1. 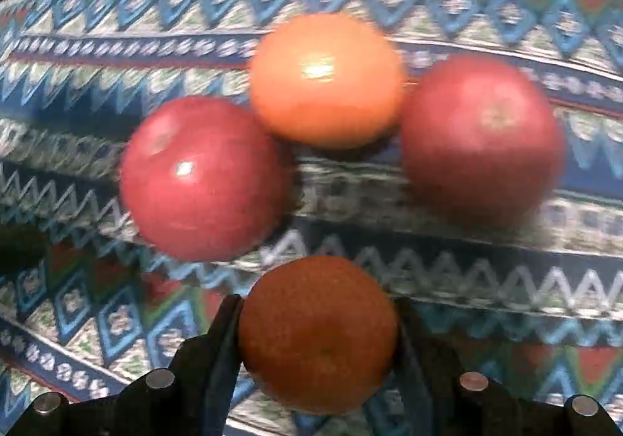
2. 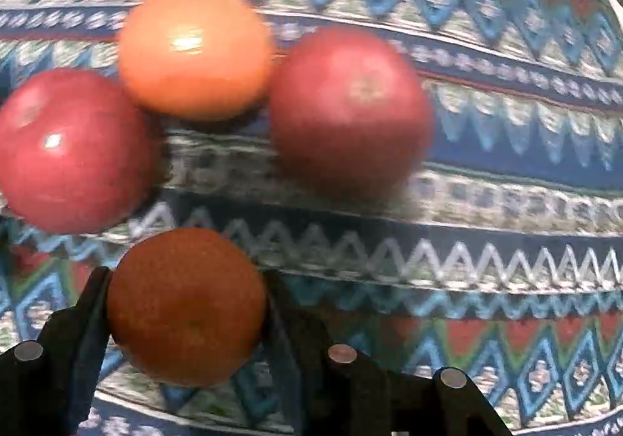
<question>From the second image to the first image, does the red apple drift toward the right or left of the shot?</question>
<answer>right</answer>
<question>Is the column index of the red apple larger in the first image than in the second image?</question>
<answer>yes</answer>
